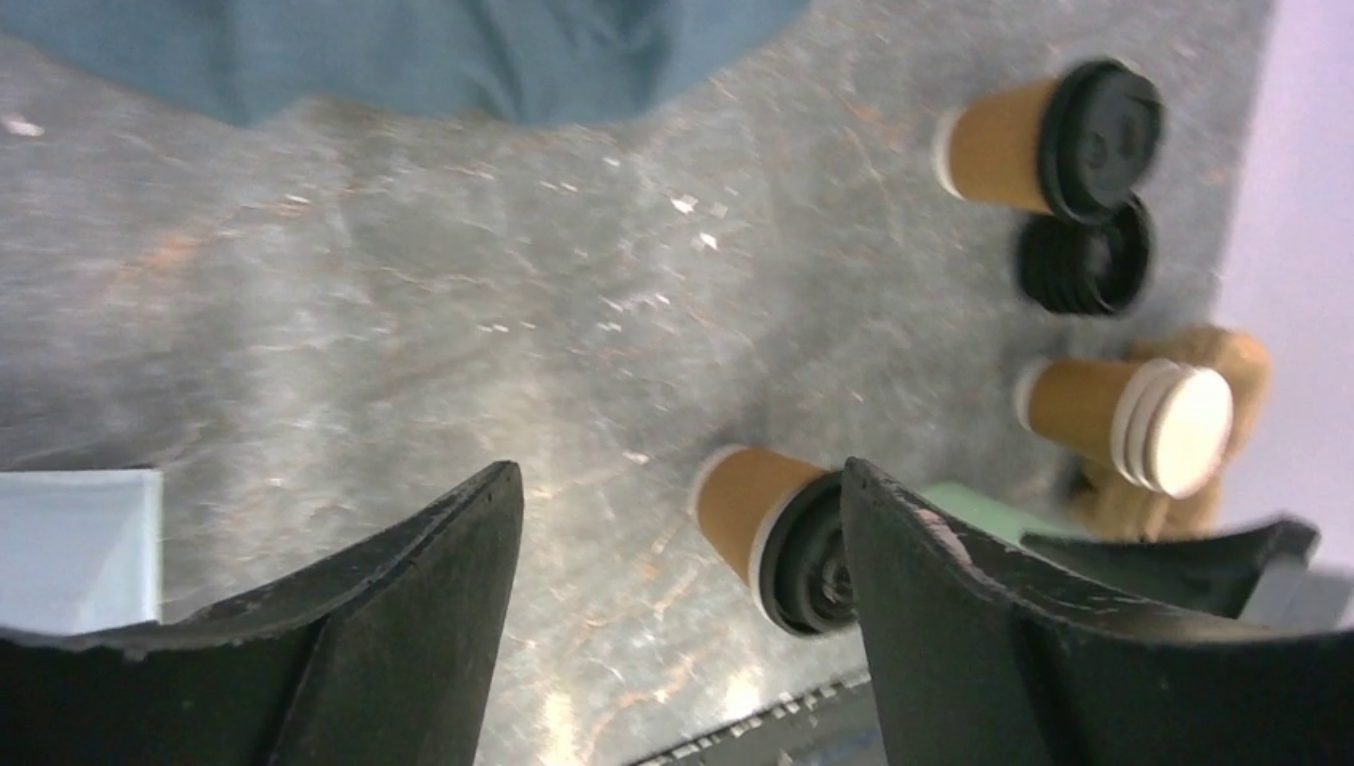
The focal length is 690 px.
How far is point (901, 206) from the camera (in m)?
0.45
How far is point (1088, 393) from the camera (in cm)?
49.8
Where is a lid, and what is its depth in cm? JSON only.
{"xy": [1102, 118], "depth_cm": 36.8}
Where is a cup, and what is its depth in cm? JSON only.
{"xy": [1046, 150], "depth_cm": 36.9}
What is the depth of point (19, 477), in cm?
26.3
